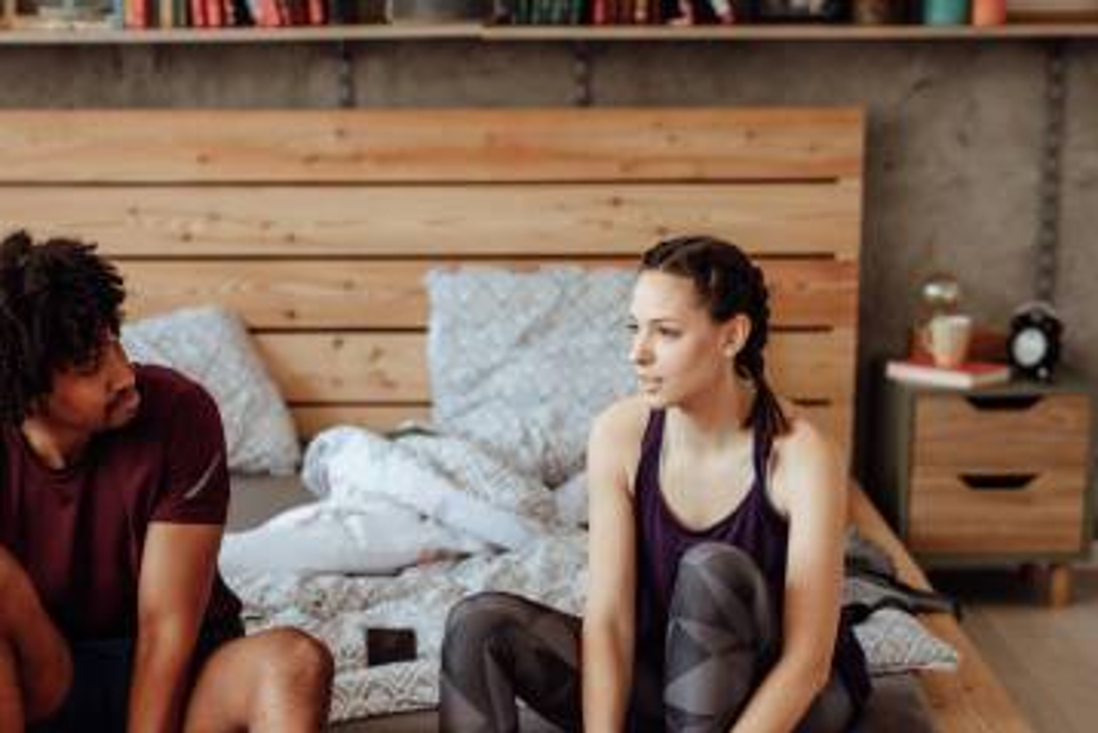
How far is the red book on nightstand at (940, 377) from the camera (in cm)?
458.2
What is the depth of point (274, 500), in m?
4.266
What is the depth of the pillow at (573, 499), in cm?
409.4
